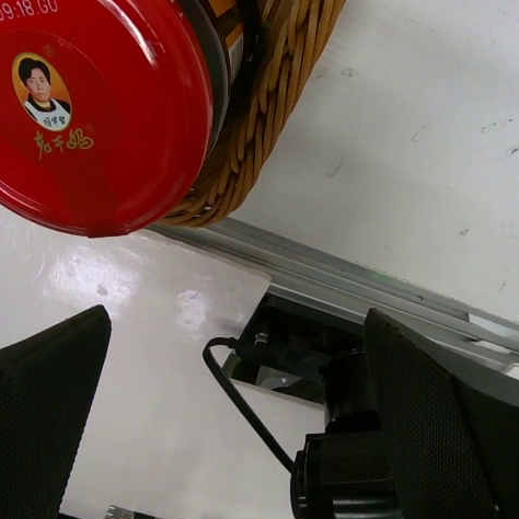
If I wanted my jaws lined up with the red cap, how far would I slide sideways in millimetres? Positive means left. 31
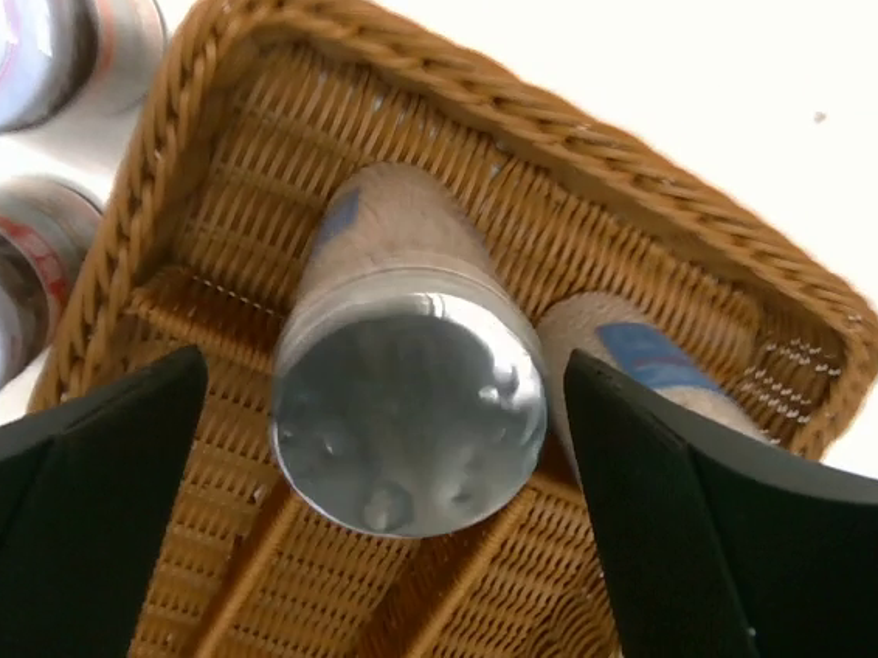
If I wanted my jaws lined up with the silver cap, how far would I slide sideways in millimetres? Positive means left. -7
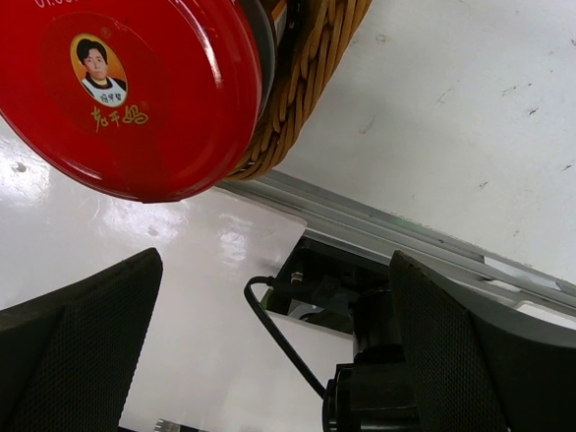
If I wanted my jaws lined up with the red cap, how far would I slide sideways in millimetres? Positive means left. 29
